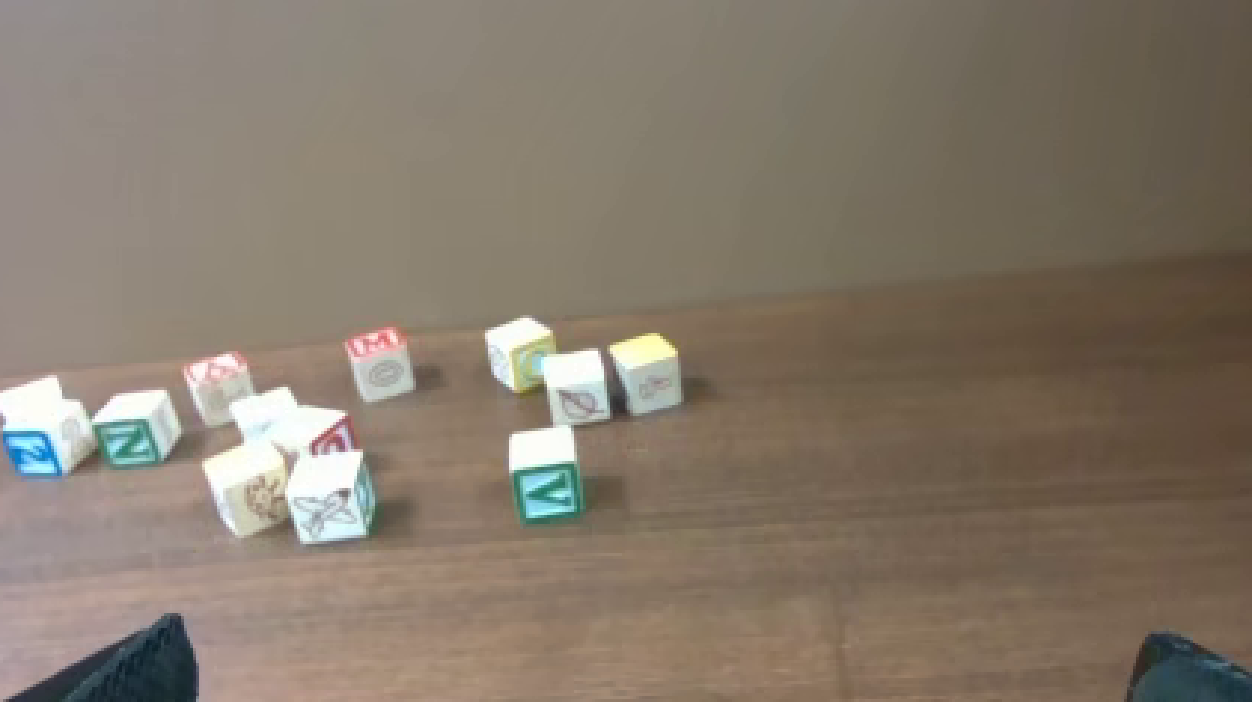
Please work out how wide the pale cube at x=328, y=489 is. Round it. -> 0.04 m
